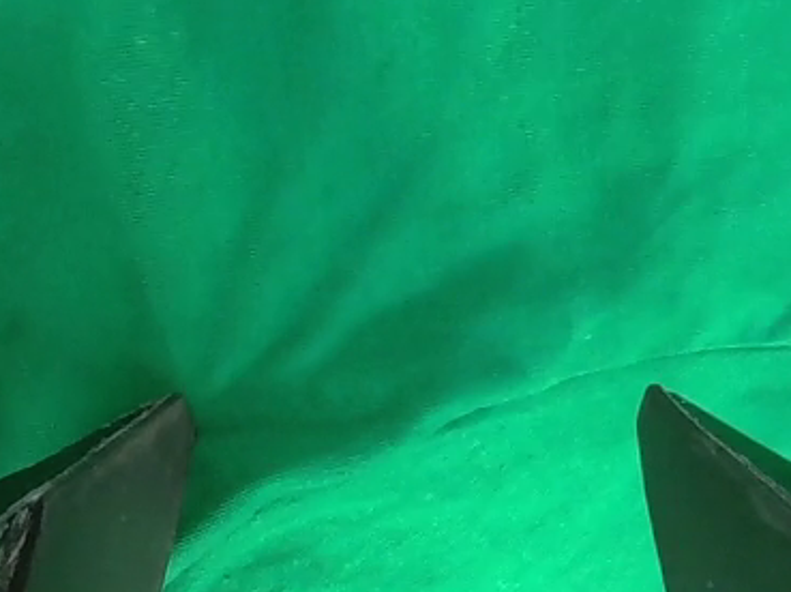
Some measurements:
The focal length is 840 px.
(1) How far does the arm still need to advance before the fingertips are even with the bright green t-shirt @ (393, 127) in cm? A rough figure will do.
Solution: 3 cm
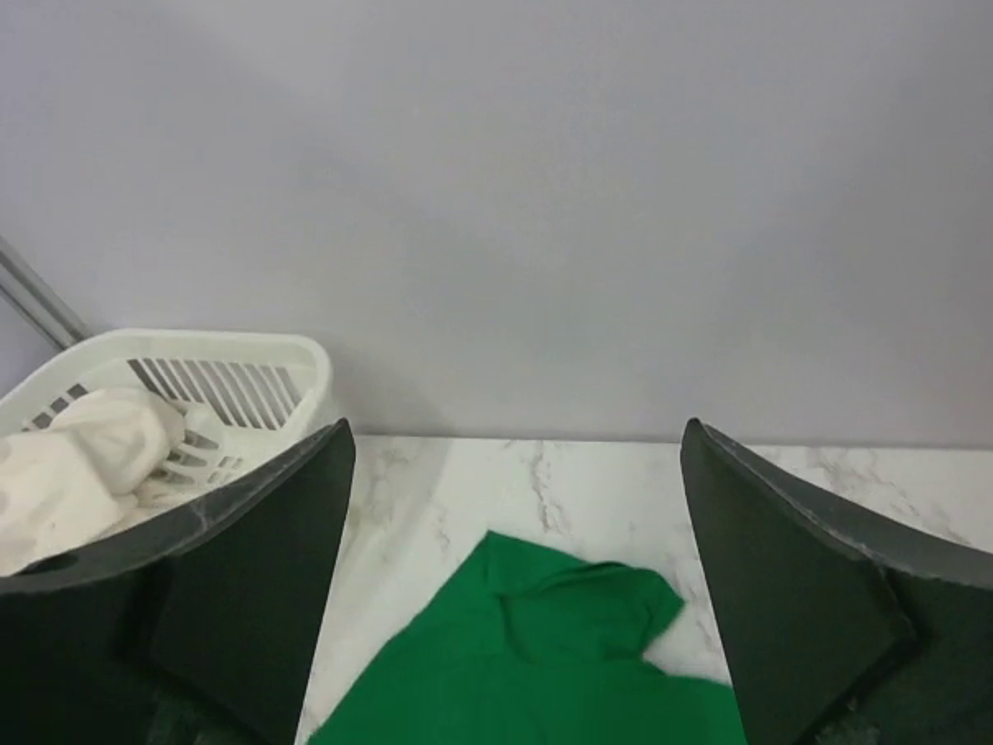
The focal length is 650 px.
(2) How far does the arm still need to advance before the fingertips are even with the cloth @ (521, 655) in cm? A rough figure will do.
Solution: 6 cm
